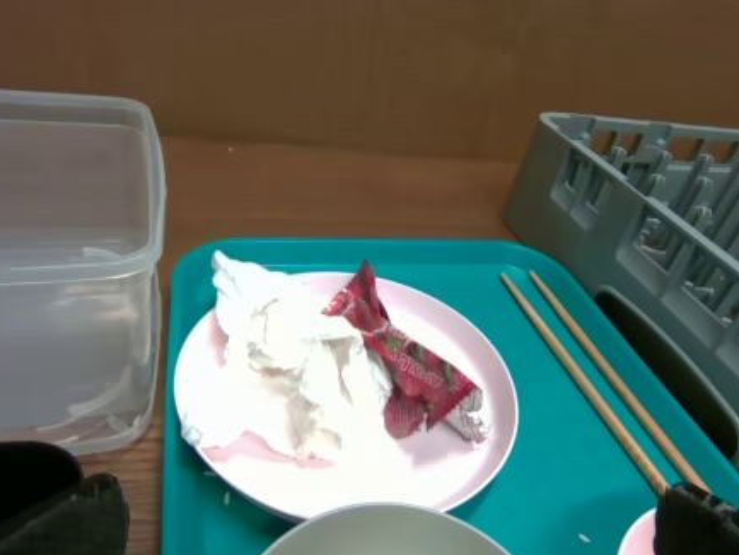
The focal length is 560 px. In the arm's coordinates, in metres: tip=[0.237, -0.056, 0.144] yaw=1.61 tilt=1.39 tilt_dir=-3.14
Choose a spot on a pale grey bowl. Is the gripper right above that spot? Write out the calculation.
Pale grey bowl: pixel (378, 545)
Spot straight below the gripper: below the picture
Gap right in the picture ~ 0.019 m
Gap up in the picture ~ 0.062 m
Picture right, in the arm's axes = (cos(yaw), sin(yaw)) = (cos(1.61), sin(1.61)) = (-0.039, 0.999)
Picture up, in the arm's axes = (-sin(yaw), cos(yaw)) = (-0.999, -0.039)
Move = gap right * picture right + gap up * picture up = 0.019 * (-0.039, 0.999) + 0.062 * (-0.999, -0.039) = (-0.063, 0.017) m
New position = tip + move = (0.237, -0.056) + (-0.063, 0.017) = (0.174, -0.039) m
Length of the move = sqrt((-0.063)**2 + 0.017**2) = 0.065 m
Lined up (within 0.02 m)? 0.065 >= 0.02, so no
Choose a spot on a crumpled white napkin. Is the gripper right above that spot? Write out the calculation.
Crumpled white napkin: pixel (282, 349)
Spot straight below the gripper: below the picture
Gap right in the picture ~ -0.035 m
Gap up in the picture ~ 0.168 m
Picture right, in the arm's axes = (cos(yaw), sin(yaw)) = (cos(1.61), sin(1.61)) = (-0.039, 0.999)
Picture up, in the arm's axes = (-sin(yaw), cos(yaw)) = (-0.999, -0.039)
Move = gap right * picture right + gap up * picture up = -0.035 * (-0.039, 0.999) + 0.168 * (-0.999, -0.039) = (-0.166, -0.042) m
New position = tip + move = (0.237, -0.056) + (-0.166, -0.042) = (0.071, -0.098) m
Length of the move = sqrt((-0.166)**2 + (-0.042)**2) = 0.171 m
Lined up (within 0.02 m)? 0.171 >= 0.02, so no
